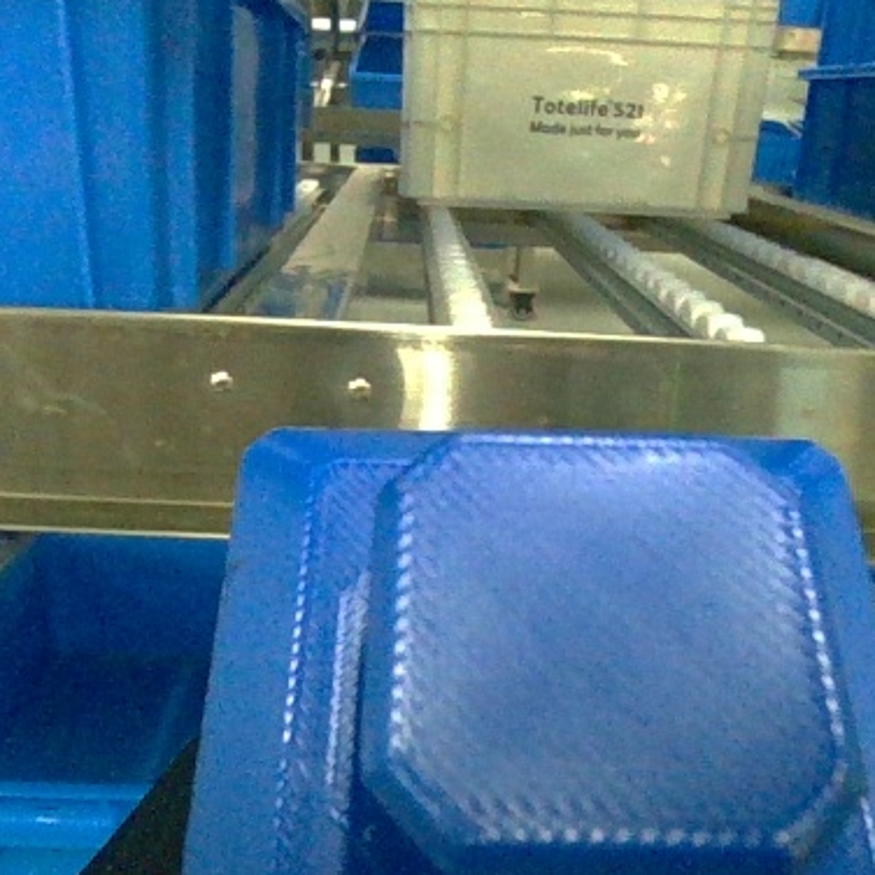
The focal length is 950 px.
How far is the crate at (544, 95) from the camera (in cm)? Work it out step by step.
Physical size ≈ 37.7 cm
Edges: (405, 89), (761, 106)
Size in the image = √((761 − 405)² + (106 − 89)²) = 356 px
Distance = focal length × physical size / size in the image = 950 × 37.7 / 356 = 100.6 cm
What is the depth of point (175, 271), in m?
0.41
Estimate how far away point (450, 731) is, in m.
0.06
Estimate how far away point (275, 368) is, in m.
0.38
